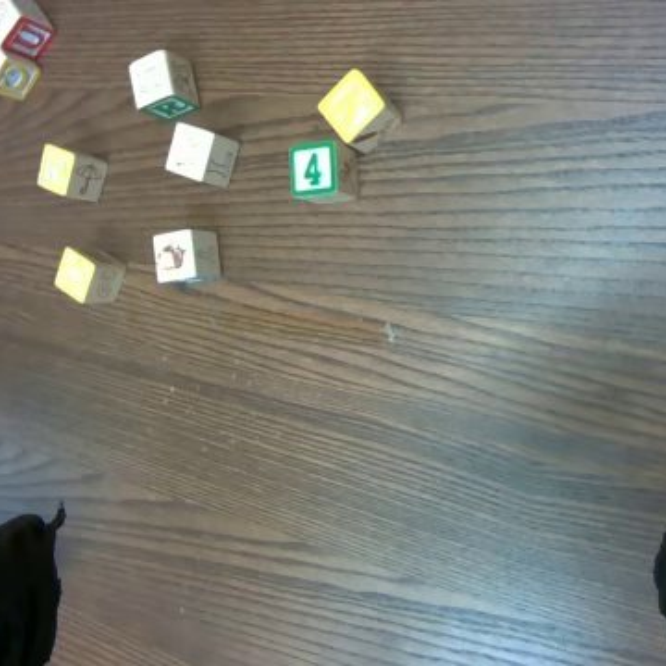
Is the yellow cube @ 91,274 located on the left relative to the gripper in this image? yes
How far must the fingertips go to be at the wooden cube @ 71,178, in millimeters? roughly 403 mm
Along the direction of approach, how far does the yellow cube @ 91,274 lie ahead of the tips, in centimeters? roughly 31.3 cm
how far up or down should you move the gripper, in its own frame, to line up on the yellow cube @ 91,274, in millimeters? down: 64 mm
